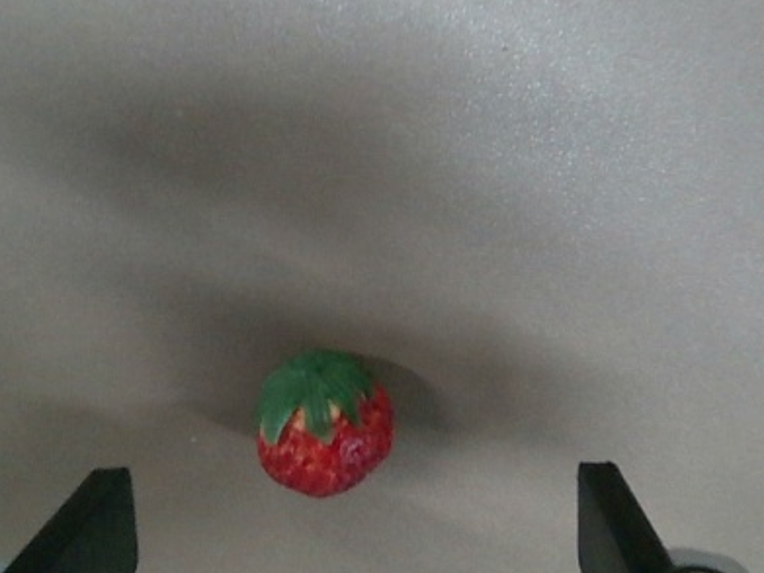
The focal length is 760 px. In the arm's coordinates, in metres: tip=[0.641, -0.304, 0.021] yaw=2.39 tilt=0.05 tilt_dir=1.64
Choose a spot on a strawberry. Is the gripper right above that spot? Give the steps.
Strawberry: pixel (327, 415)
Spot straight below the gripper: (357, 485)
Gap right in the picture ≈ -0.007 m
Gap up in the picture ≈ 0.017 m
Picture right, in the arm's axes = (cos(yaw), sin(yaw)) = (cos(2.39), sin(2.39)) = (-0.731, 0.683)
Picture up, in the arm's axes = (-sin(yaw), cos(yaw)) = (-0.683, -0.731)
Move = gap right * picture right + gap up * picture up = -0.007 * (-0.731, 0.683) + 0.017 * (-0.683, -0.731) = (-0.006, -0.017) m
Target = tip + move = (0.641, -0.304) + (-0.006, -0.017) = (0.635, -0.321) m
Length of the move = sqrt((-0.006)^2 + (-0.017)^2) = 0.018 m
Lined up (within 0.02 m)? 0.018 < 0.02, so yes
